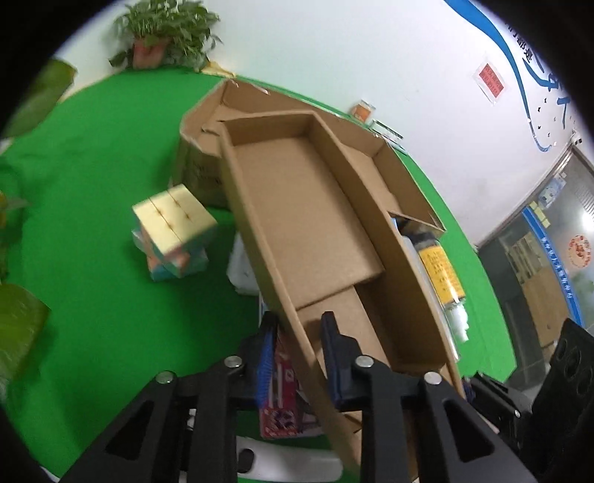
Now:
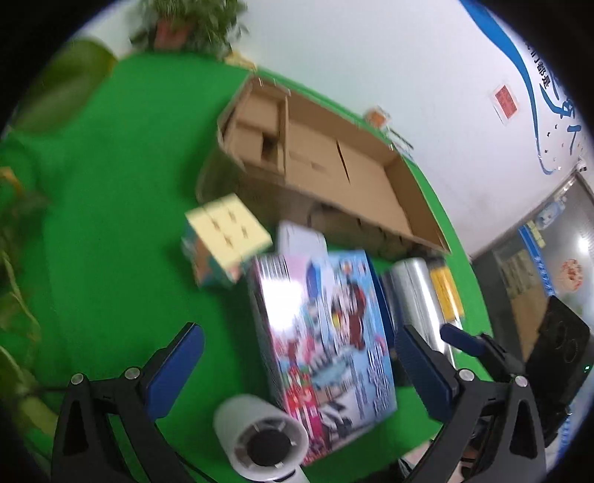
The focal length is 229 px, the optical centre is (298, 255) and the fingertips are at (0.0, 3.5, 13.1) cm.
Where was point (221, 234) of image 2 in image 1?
[164, 220]
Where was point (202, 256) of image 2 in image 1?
[148, 245]
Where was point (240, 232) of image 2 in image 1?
[183, 217]
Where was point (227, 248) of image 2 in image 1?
[167, 233]
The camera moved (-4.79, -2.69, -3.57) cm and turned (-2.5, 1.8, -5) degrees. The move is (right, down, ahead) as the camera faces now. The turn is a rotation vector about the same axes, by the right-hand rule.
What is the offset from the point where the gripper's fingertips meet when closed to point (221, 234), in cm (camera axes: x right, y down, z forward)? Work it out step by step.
In image 1: (164, 220)
Lens distortion: too large to triangulate
Depth by eye: about 17.2 cm
Right of the camera: about -6.0 cm
Down from the camera: about -1.6 cm
From the fingertips = (right, down, depth) - fingertips = (-6.0, -1.6, 17.2) - (0.0, 3.5, 13.1) = (-6.0, -5.1, 4.1) cm
Between the fingers? no
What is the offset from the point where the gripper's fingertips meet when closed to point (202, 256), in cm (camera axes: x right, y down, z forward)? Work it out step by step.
In image 1: (148, 245)
Lens distortion: too large to triangulate
Depth by eye: about 17.1 cm
Right of the camera: about -7.7 cm
Down from the camera: about 0.1 cm
From the fingertips = (right, down, depth) - fingertips = (-7.7, 0.1, 17.1) - (0.0, 3.5, 13.1) = (-7.7, -3.4, 4.0) cm
Between the fingers? no
